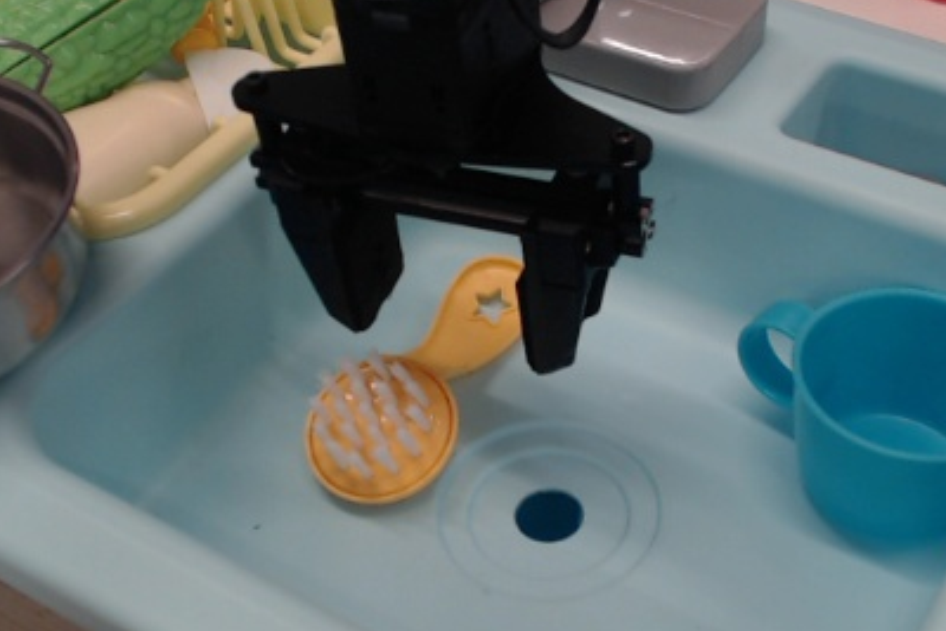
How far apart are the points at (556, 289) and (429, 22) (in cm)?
7.1
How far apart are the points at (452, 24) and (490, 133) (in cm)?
3.3
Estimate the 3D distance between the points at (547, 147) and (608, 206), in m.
0.022
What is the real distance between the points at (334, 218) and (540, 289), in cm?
5.5
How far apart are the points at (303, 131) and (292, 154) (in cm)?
0.6
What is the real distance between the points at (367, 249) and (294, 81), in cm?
5.0
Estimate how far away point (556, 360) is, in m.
0.351
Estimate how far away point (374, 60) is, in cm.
30.4
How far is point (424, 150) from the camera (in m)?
0.316
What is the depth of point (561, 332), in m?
0.342
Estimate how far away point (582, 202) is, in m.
0.320
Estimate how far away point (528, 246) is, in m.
0.324
